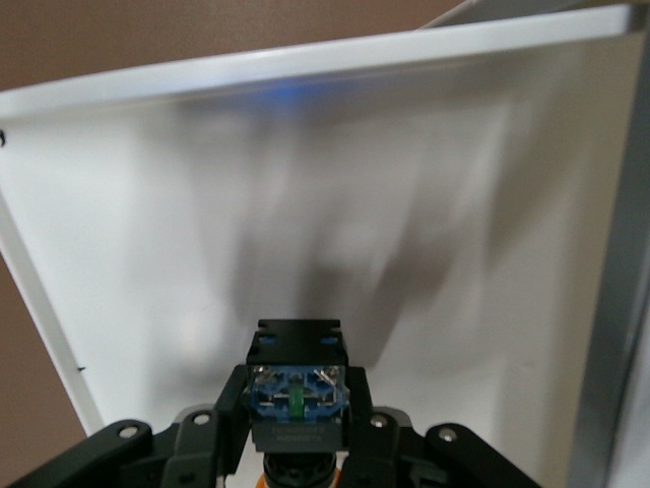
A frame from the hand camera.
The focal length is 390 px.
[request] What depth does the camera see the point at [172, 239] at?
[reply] 141 millimetres
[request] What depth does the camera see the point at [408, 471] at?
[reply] 105 millimetres
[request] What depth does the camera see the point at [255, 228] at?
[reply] 139 millimetres
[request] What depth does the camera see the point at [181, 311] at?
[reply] 151 millimetres
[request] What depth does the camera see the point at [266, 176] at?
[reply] 132 millimetres
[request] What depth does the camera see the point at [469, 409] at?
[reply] 163 millimetres
